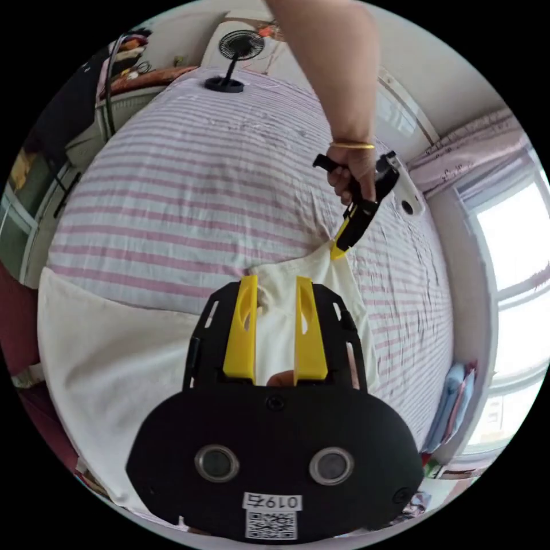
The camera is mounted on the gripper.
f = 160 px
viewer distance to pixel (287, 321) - 8.9 in.
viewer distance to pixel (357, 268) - 12.9 in.
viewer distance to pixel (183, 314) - 6.8 in.
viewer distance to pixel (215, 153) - 9.9 in.
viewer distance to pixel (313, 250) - 11.3 in.
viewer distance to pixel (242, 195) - 9.9 in.
